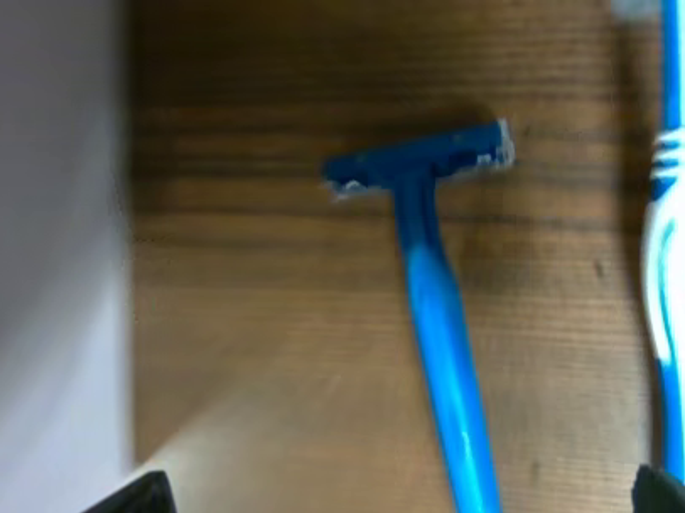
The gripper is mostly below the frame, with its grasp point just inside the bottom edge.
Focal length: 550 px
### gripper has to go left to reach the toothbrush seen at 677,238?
no

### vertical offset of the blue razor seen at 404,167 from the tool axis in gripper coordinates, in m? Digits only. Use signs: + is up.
0.05

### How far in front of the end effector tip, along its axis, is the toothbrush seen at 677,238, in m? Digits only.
0.03

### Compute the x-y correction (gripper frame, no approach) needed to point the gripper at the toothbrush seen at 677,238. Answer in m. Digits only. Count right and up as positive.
0.06, 0.04

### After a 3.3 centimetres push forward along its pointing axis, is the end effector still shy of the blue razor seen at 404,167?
yes

